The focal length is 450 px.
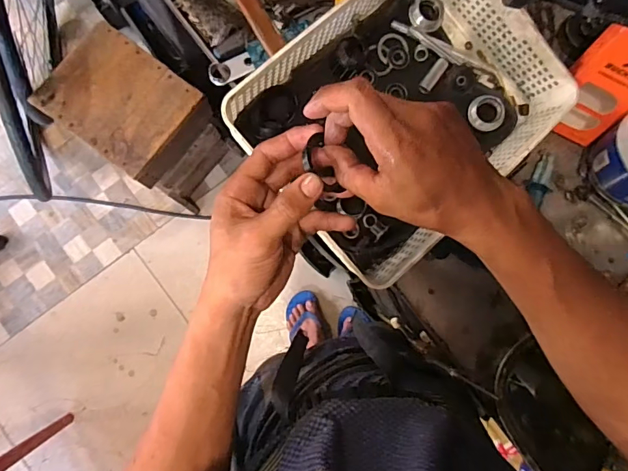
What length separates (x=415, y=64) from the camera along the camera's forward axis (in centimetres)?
52.8

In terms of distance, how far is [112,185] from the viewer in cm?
142.8

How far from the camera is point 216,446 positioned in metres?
0.372

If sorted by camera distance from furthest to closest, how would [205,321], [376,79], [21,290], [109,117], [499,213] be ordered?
[21,290] > [109,117] > [376,79] > [205,321] > [499,213]

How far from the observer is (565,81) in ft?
1.584

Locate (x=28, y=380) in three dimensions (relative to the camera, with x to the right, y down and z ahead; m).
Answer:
(-0.848, 0.428, 1.395)

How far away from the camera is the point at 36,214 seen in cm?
140.6

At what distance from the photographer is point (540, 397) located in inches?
20.96

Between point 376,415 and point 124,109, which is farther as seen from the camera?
point 124,109

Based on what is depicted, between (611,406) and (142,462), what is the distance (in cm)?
35.4

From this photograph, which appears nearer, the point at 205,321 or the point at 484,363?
the point at 205,321

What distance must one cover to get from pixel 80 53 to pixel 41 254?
66.9 cm

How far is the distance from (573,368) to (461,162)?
0.596ft

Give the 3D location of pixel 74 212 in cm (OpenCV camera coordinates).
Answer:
(-74.7, -7.4, 143.2)

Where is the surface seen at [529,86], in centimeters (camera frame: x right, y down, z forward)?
(26.5, -18.3, 52.9)

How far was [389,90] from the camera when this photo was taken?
529 millimetres

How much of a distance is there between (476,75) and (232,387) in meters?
0.455

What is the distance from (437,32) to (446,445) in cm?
45.8

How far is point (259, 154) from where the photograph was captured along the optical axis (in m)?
0.350

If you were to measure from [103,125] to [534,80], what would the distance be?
90.0 centimetres

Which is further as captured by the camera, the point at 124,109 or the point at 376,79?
the point at 124,109

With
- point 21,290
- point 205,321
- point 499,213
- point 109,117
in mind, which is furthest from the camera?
point 21,290

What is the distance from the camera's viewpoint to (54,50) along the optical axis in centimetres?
143.3
